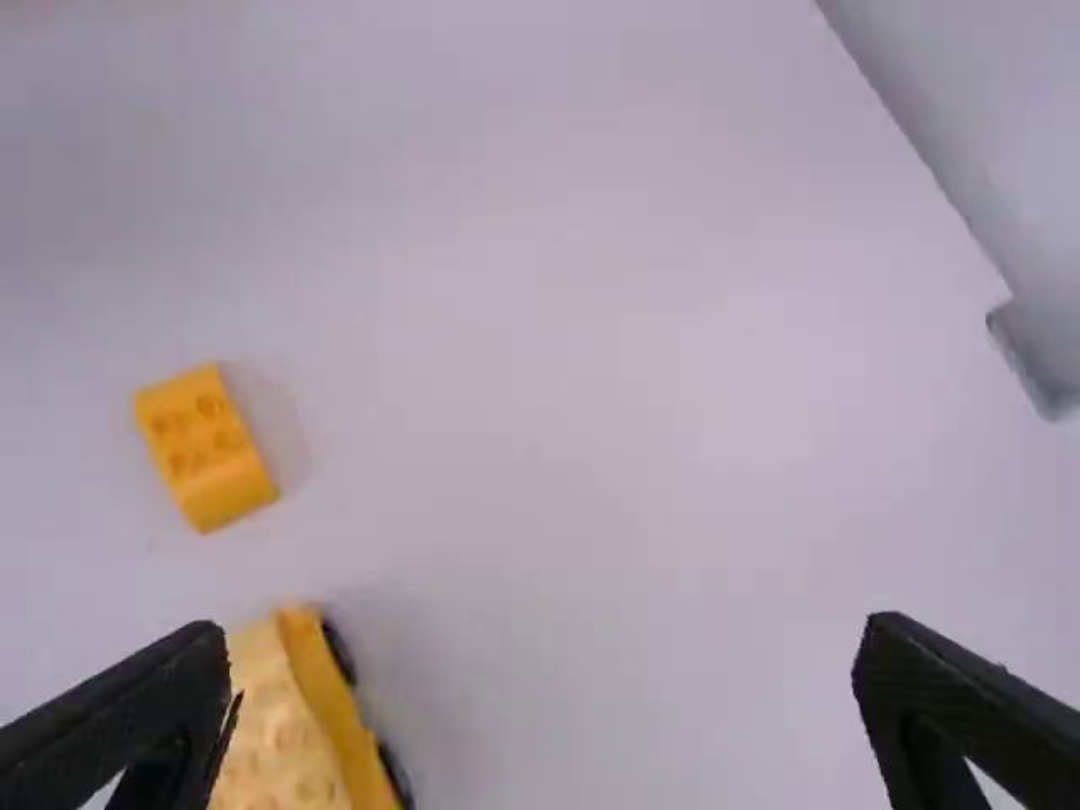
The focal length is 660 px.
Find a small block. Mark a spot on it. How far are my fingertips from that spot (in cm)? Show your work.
Where the fingertips would meet: pixel (546, 655), depth ≈ 9.5 cm
Small block: pixel (208, 446), depth ≈ 24.1 cm
Forward = object depth - fingertip depth = 24.1 - 9.5 = 14.6 cm
Right of the fingertips ≈ -12.3 cm
Down from the fingertips ≈ -2.3 cm
Total distance = √(forward² + right² + down²) = √(14.6² + (-12.3)² + (-2.3)²) = 19.2 cm
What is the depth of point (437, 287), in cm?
29.8
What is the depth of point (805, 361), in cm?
32.6
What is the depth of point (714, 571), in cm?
28.7
